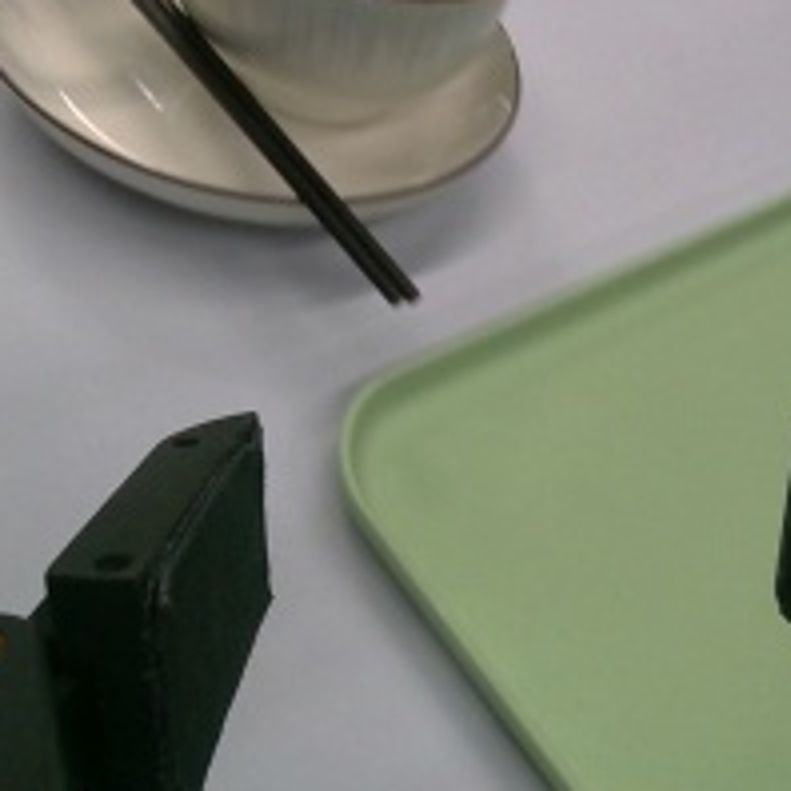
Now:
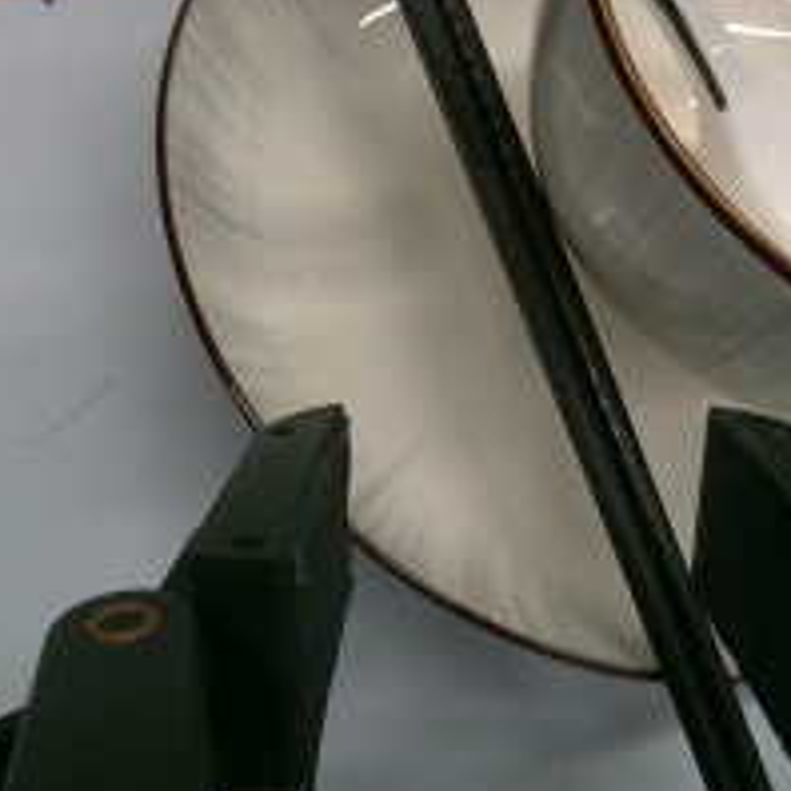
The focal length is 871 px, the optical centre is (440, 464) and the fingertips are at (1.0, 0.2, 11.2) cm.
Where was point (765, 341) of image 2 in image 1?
[338, 37]
